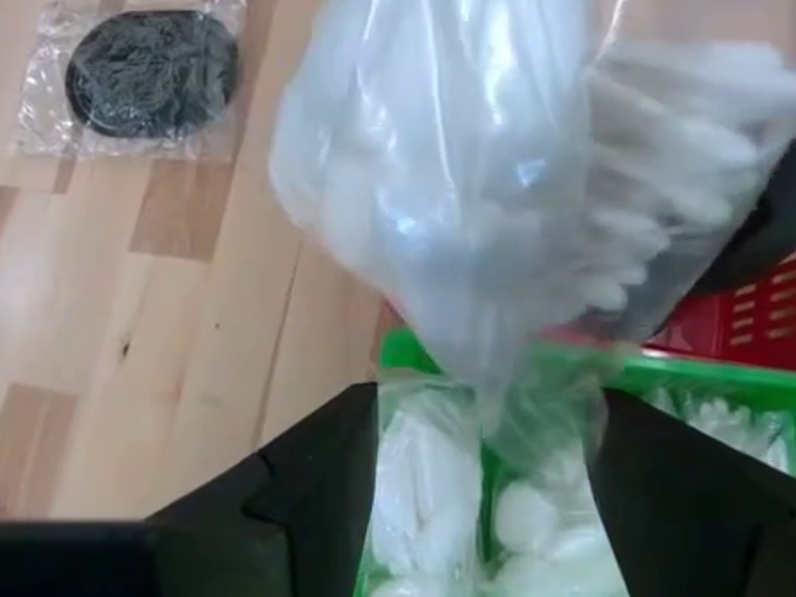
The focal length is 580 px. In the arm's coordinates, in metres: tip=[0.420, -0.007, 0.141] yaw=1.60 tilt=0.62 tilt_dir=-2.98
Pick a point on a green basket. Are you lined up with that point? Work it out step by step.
Green basket: pixel (444, 535)
Where the gripper would land if it went straight down: (482, 425)
Error right in the image ≈ -0.012 m
Error up in the image ≈ -0.034 m
Image right, in the arm's axes = (cos(yaw), sin(yaw)) = (cos(1.60), sin(1.60)) = (-0.029, 1.000)
Image up, in the arm's axes = (-sin(yaw), cos(yaw)) = (-1.000, -0.029)
Move = error right × image right + error up × image up = -0.012 × (-0.029, 1.000) + (-0.034) × (-1.000, -0.029) = (0.034, -0.011) m
Goal = tip + move = (0.420, -0.007) + (0.034, -0.011) = (0.454, -0.018) m
Distance to move = √(0.034² + (-0.011)²) = 0.036 m
Lined up (within 0.02 m)? 0.036 ≥ 0.02, so no
